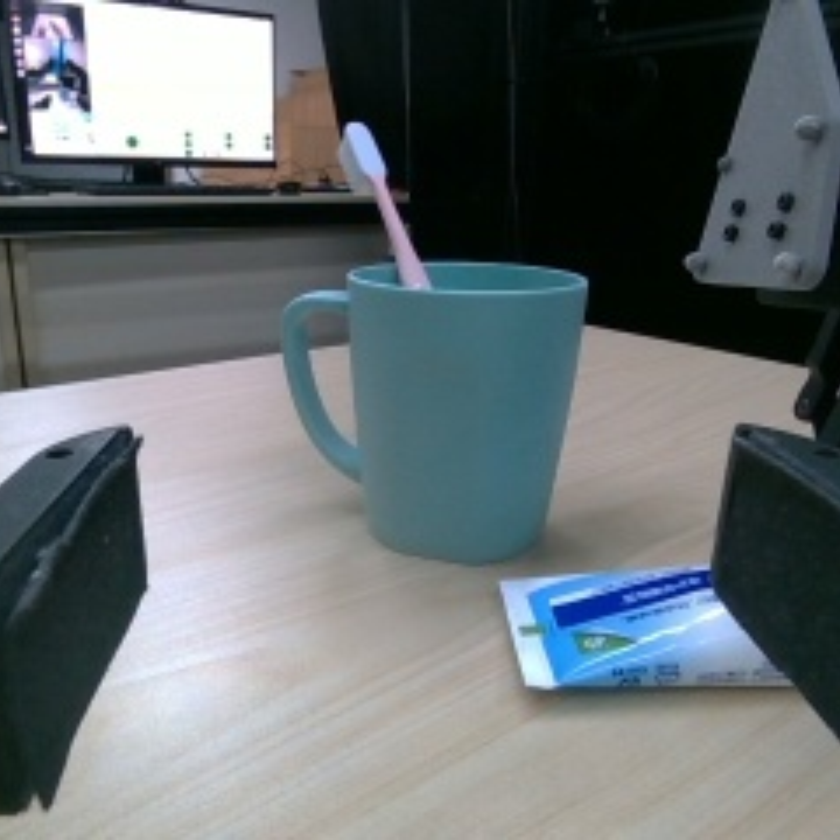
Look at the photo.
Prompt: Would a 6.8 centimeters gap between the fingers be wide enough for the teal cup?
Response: no

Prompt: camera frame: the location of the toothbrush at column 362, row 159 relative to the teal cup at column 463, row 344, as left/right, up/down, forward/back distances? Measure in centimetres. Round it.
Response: 3 centimeters to the left, 9 centimeters up, 8 centimeters forward

